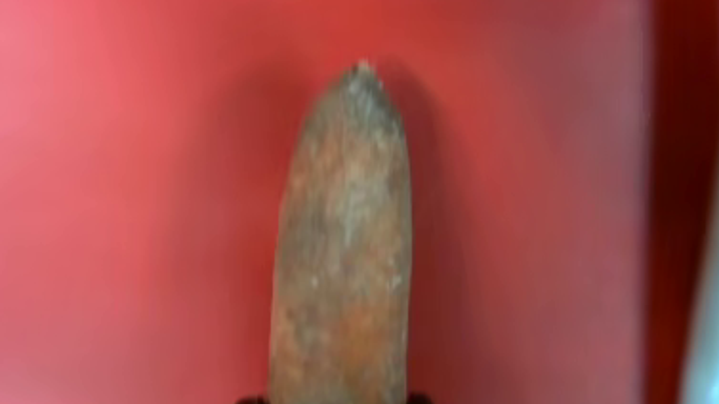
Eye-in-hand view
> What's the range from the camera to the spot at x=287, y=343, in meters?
0.080
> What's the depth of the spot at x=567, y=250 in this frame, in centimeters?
11.1
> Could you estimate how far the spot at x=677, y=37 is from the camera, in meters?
0.104
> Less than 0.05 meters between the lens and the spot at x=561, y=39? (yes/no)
no
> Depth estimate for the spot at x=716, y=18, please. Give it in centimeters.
10.3
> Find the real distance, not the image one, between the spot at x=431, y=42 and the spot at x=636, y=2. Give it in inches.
1.3
